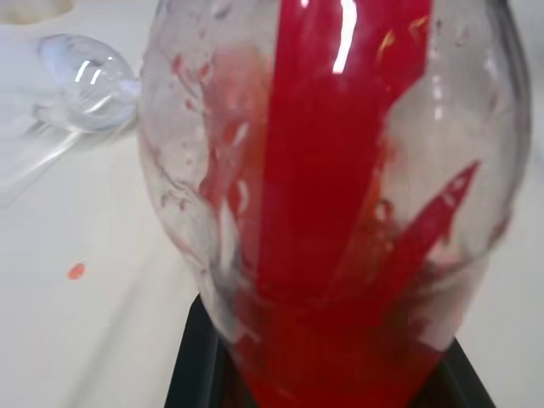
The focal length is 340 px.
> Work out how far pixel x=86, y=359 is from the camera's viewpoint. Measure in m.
Somewhere near 0.147 meters.
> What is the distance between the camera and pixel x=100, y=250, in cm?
Roughly 18.8 centimeters.
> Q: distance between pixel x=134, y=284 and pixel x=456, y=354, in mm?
Somewhere around 150 millimeters.
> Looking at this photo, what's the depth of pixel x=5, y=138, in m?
Around 0.282 meters.
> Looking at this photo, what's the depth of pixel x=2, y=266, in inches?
7.4 inches.
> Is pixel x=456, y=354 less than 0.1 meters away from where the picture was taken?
Yep.
